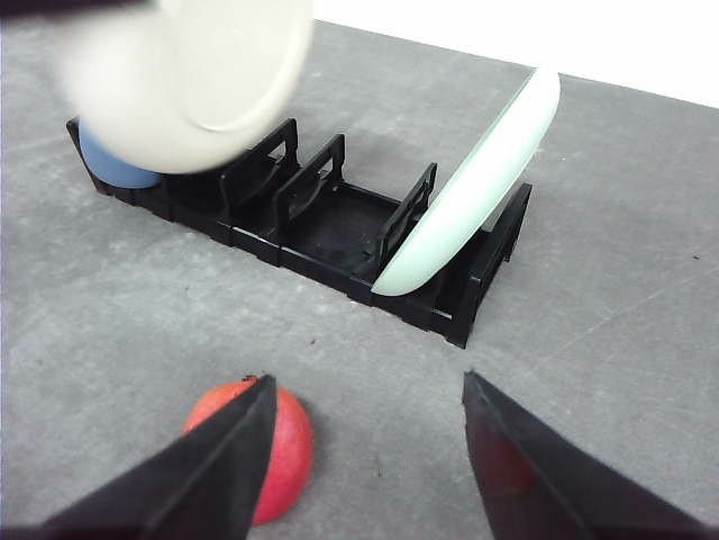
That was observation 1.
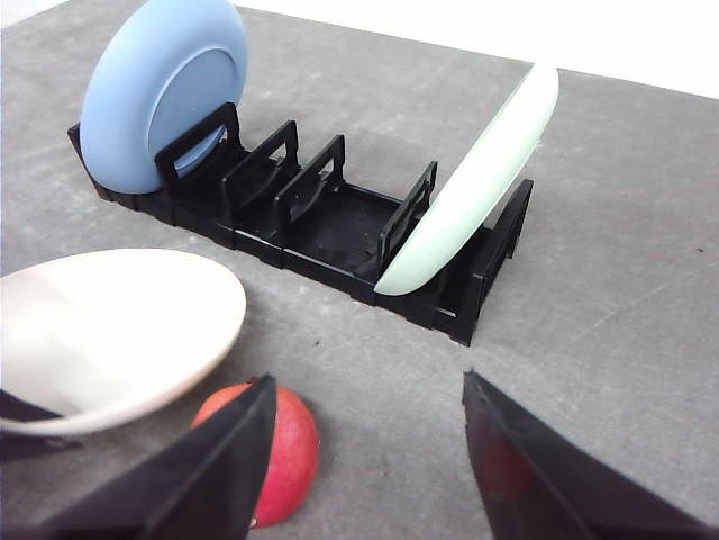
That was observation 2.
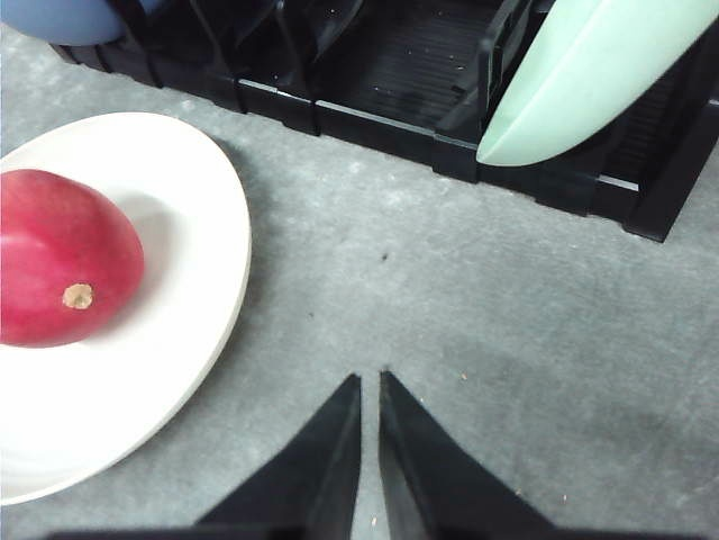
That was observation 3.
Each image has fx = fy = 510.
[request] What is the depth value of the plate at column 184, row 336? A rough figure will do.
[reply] 238 millimetres
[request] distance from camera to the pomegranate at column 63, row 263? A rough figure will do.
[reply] 200 millimetres
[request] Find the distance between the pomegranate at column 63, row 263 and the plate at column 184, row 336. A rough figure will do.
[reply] 61 millimetres
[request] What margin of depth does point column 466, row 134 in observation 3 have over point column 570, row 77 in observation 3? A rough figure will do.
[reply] 107 millimetres
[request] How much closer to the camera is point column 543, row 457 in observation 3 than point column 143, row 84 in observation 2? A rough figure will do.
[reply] 189 millimetres
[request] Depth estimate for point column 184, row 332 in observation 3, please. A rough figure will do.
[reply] 239 millimetres
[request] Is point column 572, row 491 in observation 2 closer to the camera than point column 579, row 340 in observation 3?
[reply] Yes
